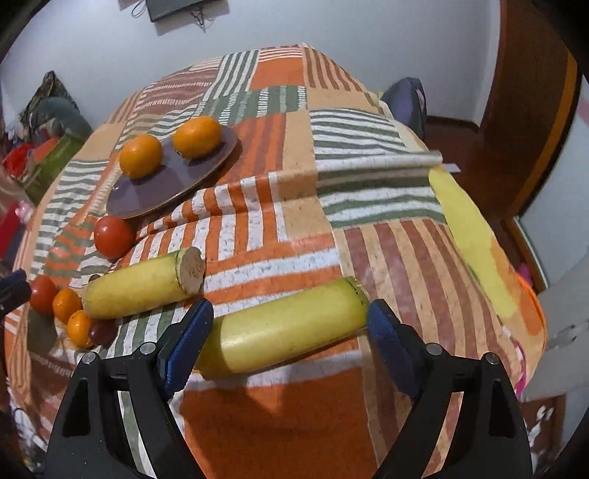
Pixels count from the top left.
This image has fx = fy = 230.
- Could you estimate how far the striped bedspread at (x=258, y=228) is from the camera?
A. 18.5 centimetres B. 37.8 centimetres
- A
- I'd like the distance from the camera to the surface at (x=289, y=77).
A. 68.4 centimetres B. 119.3 centimetres C. 39.3 centimetres
- C
- Estimate the camera's range to the surface at (x=226, y=198).
A. 10.5 centimetres B. 35.1 centimetres C. 19.2 centimetres D. 64.2 centimetres
- C
- I'd like the distance from the camera to the surface at (x=297, y=143).
A. 113.2 centimetres B. 24.7 centimetres C. 52.8 centimetres D. 11.5 centimetres
- B
- Which has more distance from the camera: the surface at (x=445, y=301) or the surface at (x=117, y=188)?
A. the surface at (x=117, y=188) B. the surface at (x=445, y=301)
- A
- How far into the scene is the surface at (x=252, y=49), counting from the camera?
A. 48.7 centimetres B. 30.6 centimetres
- A
